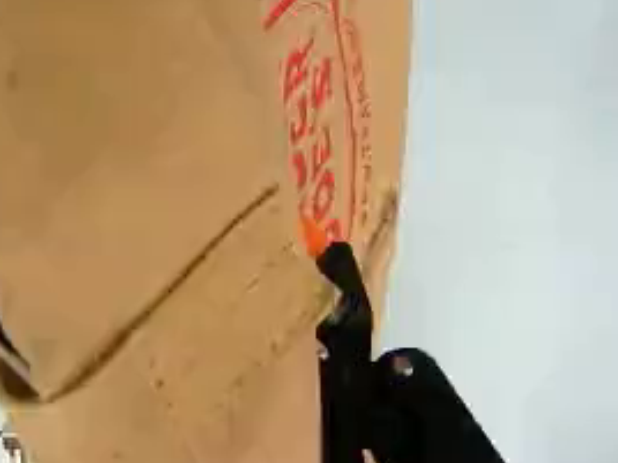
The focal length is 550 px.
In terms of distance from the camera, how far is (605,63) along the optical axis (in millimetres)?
1229

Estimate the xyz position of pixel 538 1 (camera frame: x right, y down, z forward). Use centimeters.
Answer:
(49.6, -49.7, 114.2)

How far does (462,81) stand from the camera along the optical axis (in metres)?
1.204

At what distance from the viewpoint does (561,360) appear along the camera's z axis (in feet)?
5.224

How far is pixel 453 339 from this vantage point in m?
1.516

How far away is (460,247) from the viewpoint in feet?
4.584

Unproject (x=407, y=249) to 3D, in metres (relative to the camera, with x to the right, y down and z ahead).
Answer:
(0.235, 0.038, 1.377)

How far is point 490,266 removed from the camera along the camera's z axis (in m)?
1.430

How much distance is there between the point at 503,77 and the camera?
1212 millimetres

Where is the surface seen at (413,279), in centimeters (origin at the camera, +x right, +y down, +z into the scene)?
(25.6, 11.1, 141.5)

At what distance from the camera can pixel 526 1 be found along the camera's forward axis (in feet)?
3.735

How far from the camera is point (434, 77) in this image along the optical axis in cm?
119.0
